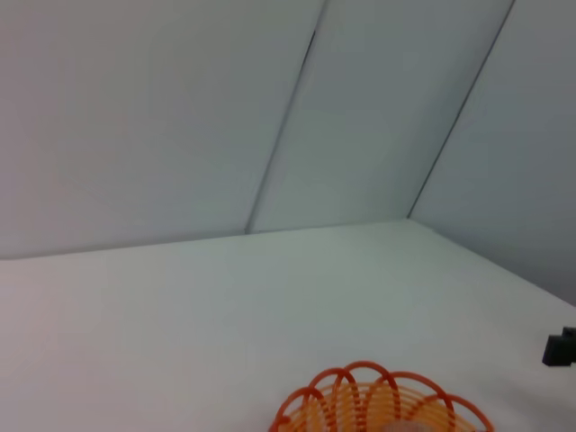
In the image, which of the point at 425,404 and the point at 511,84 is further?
the point at 511,84

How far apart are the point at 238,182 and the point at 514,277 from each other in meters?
0.45

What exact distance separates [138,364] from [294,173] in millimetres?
313

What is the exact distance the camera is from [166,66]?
0.41m

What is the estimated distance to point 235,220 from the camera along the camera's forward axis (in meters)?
0.56

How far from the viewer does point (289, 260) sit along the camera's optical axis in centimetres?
55.3

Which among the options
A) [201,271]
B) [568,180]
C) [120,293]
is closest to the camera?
[120,293]

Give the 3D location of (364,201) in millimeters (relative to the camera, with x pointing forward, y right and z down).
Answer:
(736, 110, -23)

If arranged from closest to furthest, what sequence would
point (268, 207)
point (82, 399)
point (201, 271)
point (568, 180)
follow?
point (82, 399) → point (201, 271) → point (268, 207) → point (568, 180)

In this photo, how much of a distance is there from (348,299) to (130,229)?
0.21 metres

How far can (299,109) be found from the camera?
1.795ft

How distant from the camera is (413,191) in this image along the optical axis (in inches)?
32.83

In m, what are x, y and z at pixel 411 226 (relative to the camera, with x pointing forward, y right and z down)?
(0.836, 0.197, 0.012)

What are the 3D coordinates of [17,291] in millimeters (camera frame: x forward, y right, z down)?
(357, -170, 47)

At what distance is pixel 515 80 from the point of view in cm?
77.9

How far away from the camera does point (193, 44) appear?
0.42 meters

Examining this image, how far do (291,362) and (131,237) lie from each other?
0.585 ft

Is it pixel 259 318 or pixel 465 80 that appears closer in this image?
pixel 259 318

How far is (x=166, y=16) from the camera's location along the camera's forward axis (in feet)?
1.29

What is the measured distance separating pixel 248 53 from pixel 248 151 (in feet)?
0.31

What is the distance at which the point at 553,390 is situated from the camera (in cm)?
48.7

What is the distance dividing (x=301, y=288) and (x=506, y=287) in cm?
34.5

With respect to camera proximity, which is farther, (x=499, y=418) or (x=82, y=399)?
(x=499, y=418)
